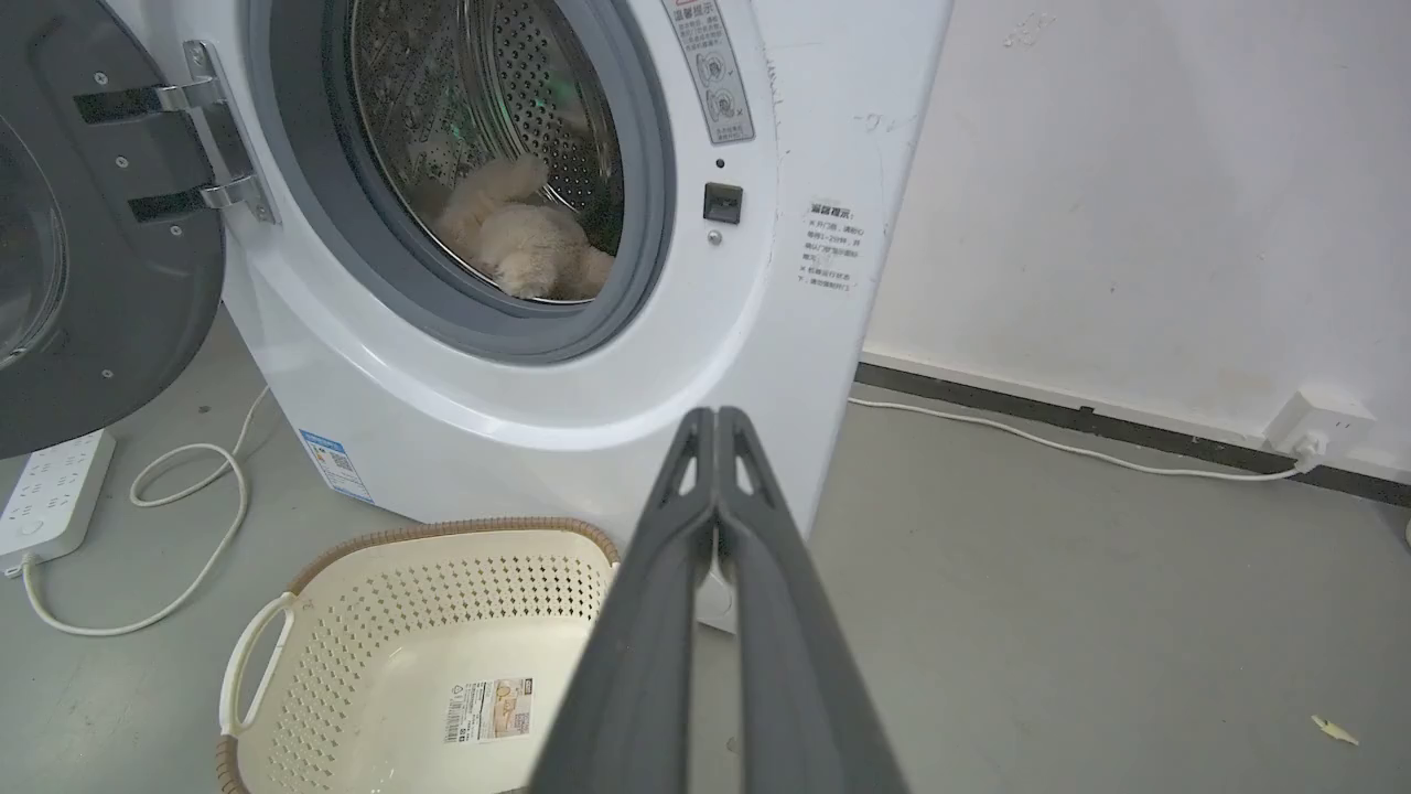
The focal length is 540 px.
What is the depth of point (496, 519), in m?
0.562
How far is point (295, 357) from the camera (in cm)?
57.0
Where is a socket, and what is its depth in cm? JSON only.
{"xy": [1301, 417], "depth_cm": 73.5}
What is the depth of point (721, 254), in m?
0.360
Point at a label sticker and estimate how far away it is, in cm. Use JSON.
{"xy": [487, 709], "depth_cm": 57.4}
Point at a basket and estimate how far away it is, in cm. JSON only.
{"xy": [438, 613], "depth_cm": 61.6}
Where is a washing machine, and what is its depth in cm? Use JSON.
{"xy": [247, 139], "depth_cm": 43.8}
